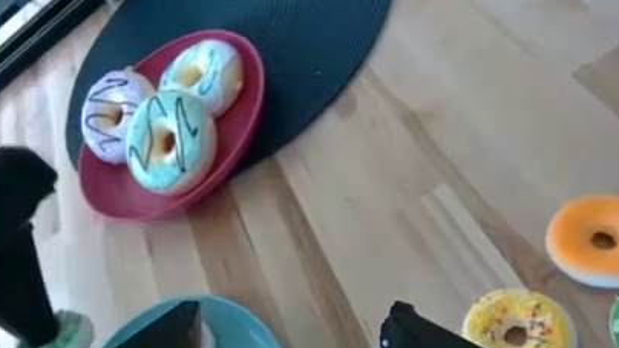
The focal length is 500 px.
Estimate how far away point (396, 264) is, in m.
0.30
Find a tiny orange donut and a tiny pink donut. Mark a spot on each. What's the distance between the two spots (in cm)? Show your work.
Tiny orange donut: pixel (605, 233), depth ≈ 24.1 cm
Tiny pink donut: pixel (118, 92), depth ≈ 45.0 cm
Gap in the image plane ≈ 32.4 cm
Depth gap = 45.0 − 24.1 = 20.9 cm
Straight-line distance = √(gap in the image plane² + depth gap²) = √(32.4² + 20.9²) = 38.6 cm
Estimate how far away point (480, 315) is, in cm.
25.0
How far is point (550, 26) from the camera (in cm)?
31.8
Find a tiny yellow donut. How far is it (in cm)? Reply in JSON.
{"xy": [517, 322], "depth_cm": 24.1}
